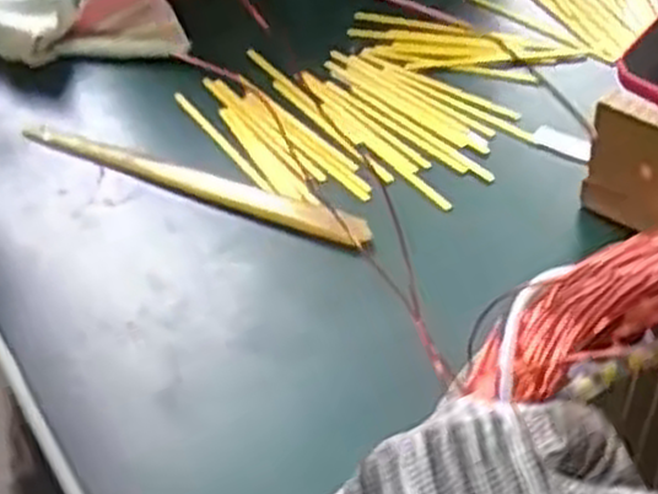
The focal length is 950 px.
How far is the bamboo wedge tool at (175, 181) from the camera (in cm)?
49.9
